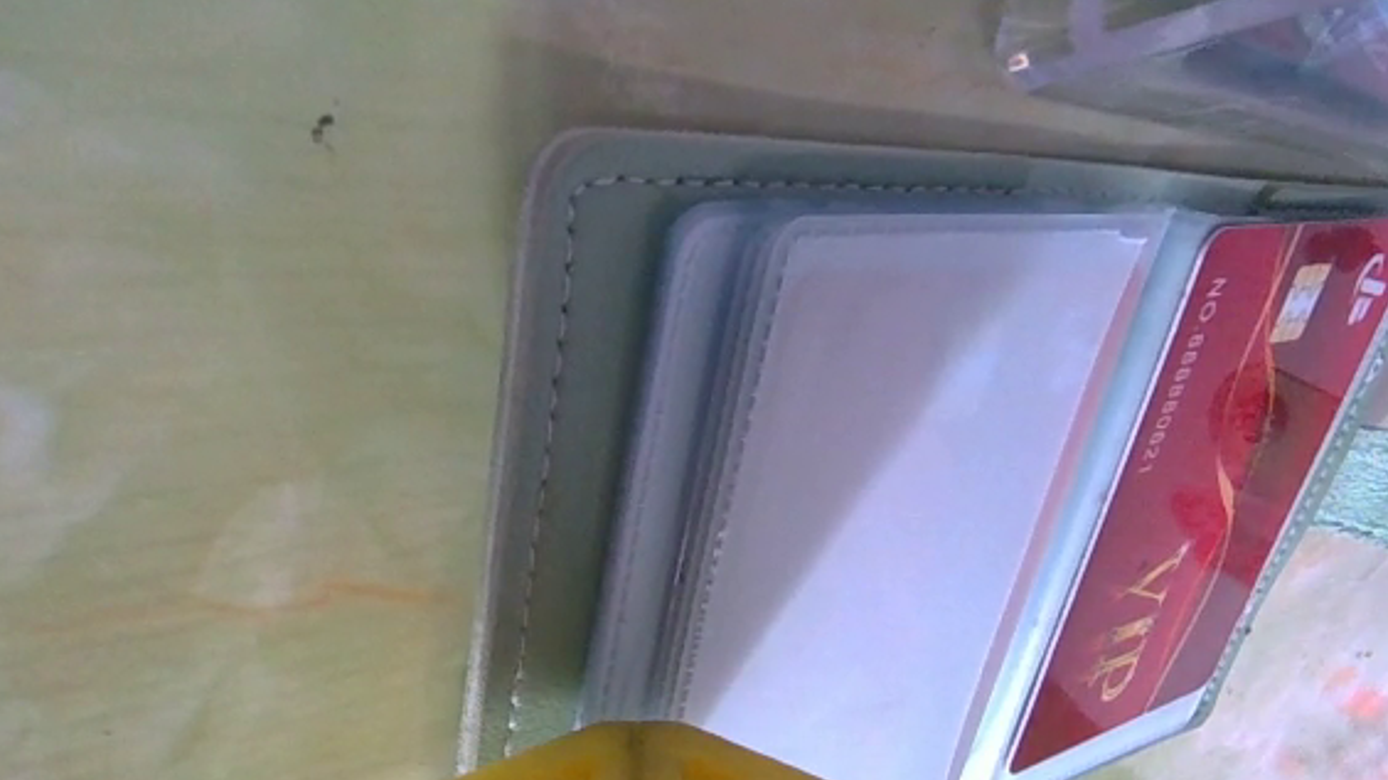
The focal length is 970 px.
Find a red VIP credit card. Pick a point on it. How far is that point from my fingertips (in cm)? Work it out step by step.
Where the fingertips would meet: pixel (636, 712), depth ≈ 9.5 cm
Red VIP credit card: pixel (1290, 301), depth ≈ 12.6 cm
Forward = object depth - fingertip depth = 12.6 - 9.5 = 3.1 cm
Right of the fingertips ≈ 8.6 cm
Down from the fingertips ≈ -4.4 cm
Total distance = sqrt(forward^2 + right^2 + down^2) = sqrt(3.1^2 + 8.6^2 + (-4.4)^2) = 10.1 cm
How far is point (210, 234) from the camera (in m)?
0.065
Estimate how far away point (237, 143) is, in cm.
6.4
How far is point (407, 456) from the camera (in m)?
0.080
